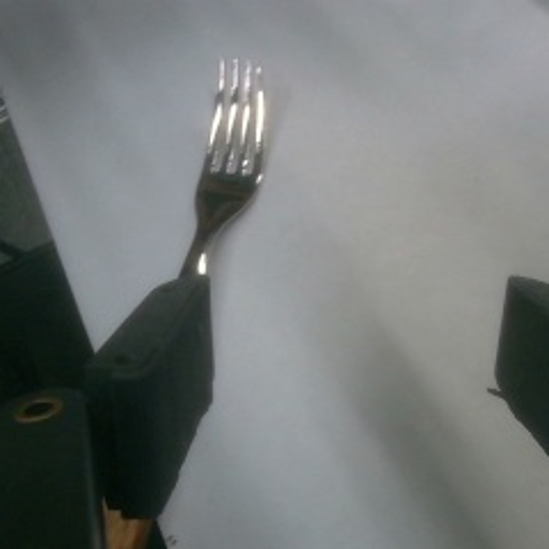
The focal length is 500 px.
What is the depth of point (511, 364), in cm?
9.7
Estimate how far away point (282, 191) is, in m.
0.182
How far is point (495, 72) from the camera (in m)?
0.189
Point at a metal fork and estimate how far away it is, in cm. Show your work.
Position in the image: (232, 174)
Opposite edges: (203, 165), (262, 177)
Apparent size = sqrt((262 - 203)**2 + (177 - 165)**2) = 60 px
True size ~ 2.4 cm
Distance from the camera = focal length * true size / apparent size = 500 * 2.4 / 60 = 20.0 cm
